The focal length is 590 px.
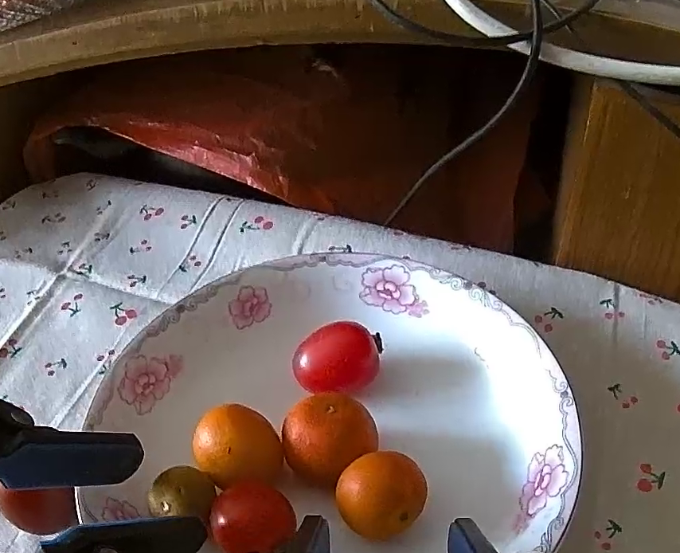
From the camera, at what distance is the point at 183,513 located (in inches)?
7.13

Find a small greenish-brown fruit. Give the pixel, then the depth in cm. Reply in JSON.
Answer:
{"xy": [180, 492], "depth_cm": 18.4}

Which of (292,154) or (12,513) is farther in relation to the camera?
(292,154)

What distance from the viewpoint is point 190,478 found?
18.9cm

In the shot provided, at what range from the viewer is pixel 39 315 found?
0.304 meters

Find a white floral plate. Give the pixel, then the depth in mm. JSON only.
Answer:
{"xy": [467, 384], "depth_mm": 235}

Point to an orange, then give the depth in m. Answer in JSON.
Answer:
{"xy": [382, 494], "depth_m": 0.179}

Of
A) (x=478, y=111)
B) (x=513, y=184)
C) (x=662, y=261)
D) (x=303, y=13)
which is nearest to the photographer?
(x=303, y=13)

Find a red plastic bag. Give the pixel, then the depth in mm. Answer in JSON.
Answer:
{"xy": [268, 129], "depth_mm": 352}

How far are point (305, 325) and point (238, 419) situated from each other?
7.2cm

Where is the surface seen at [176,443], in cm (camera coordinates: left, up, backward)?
(6.7, -6.5, -22.5)

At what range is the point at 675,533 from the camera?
0.598 ft

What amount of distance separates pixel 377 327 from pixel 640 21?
17.9 cm

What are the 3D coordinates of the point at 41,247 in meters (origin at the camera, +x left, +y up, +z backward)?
(0.195, 0.026, -0.353)

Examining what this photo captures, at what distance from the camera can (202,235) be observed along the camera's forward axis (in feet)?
1.106

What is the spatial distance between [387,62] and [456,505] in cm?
30.4

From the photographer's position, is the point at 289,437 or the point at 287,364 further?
the point at 287,364

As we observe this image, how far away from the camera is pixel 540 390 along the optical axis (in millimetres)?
210

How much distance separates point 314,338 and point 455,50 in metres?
0.301

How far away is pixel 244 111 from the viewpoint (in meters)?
0.364

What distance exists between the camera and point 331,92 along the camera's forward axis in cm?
36.7

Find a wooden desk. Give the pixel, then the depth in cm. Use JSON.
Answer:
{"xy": [244, 10], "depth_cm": 24.2}
